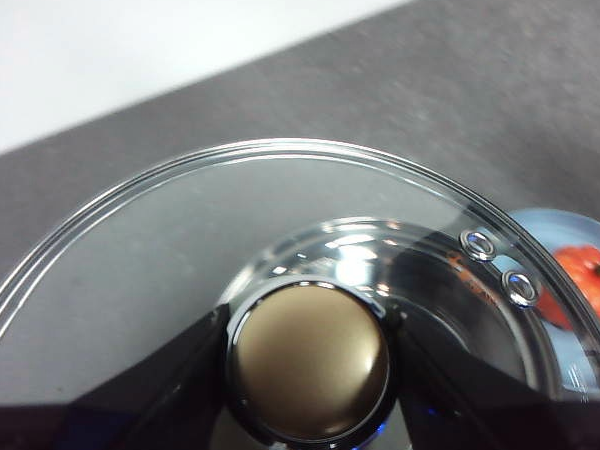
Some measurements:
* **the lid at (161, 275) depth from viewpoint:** 175 mm.
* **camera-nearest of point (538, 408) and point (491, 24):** Point (538, 408).
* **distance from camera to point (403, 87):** 701 mm.
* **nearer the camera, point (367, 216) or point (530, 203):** Point (367, 216).
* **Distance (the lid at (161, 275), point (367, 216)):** 83 mm.
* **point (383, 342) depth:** 108 mm.
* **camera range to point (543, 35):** 756 mm.
